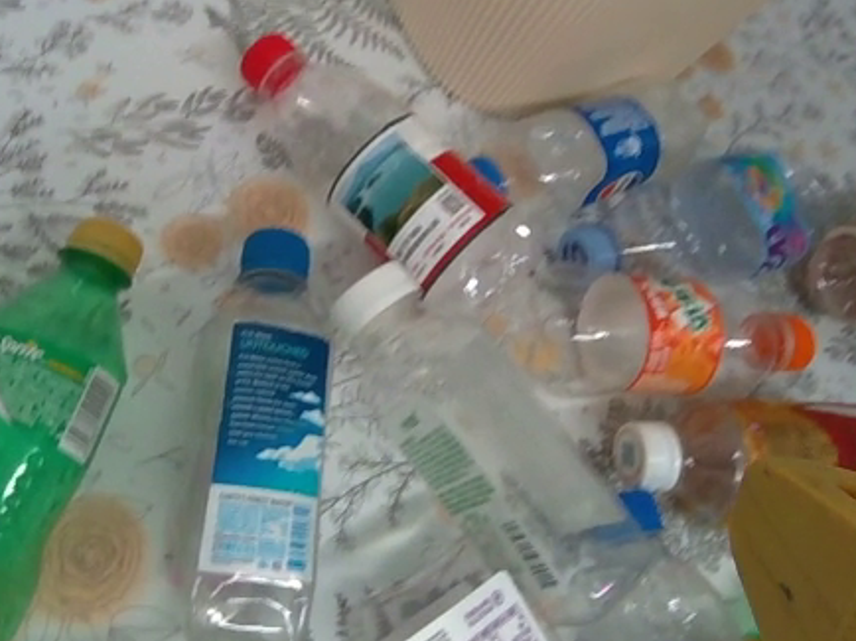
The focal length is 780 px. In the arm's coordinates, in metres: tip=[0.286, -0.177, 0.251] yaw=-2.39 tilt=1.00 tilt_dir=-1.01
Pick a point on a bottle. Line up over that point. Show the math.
Bottle: at (18, 415)
Where the gripper would land: (195, 607)
Error right in the image ≈ -0.065 m
Error up in the image ≈ 0.057 m
Image right, in the arm's axes = (cos(yaw), sin(yaw)) = (cos(-2.39), sin(-2.39)) = (-0.731, -0.683)
Image up, in the arm's axes = (-sin(yaw), cos(yaw)) = (0.683, -0.731)
Move = error right × image right + error up × image up = -0.065 × (-0.731, -0.683) + 0.057 × (0.683, -0.731) = (0.086, 0.003) m
New position = tip + move = (0.286, -0.177) + (0.086, 0.003) = (0.372, -0.174) m
Distance to move = √(0.086² + 0.003²) = 0.086 m
Lined up to begin with (within 0.02 m)? 0.086 ≥ 0.02, so no
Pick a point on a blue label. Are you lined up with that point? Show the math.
Blue label: at (622, 125)
Where the gripper would land: (195, 607)
Error right in the image ≈ 0.204 m
Error up in the image ≈ 0.231 m
Image right, in the arm's axes = (cos(yaw), sin(yaw)) = (cos(-2.39), sin(-2.39)) = (-0.731, -0.683)
Image up, in the arm's axes = (-sin(yaw), cos(yaw)) = (0.683, -0.731)
Move = error right × image right + error up × image up = 0.204 × (-0.731, -0.683) + 0.231 × (0.683, -0.731) = (0.009, -0.308) m
New position = tip + move = (0.286, -0.177) + (0.009, -0.308) = (0.295, -0.485) m
Distance to move = √(0.009² + (-0.308)²) = 0.308 m
Lined up (within 0.02 m)? 0.308 ≥ 0.02, so no
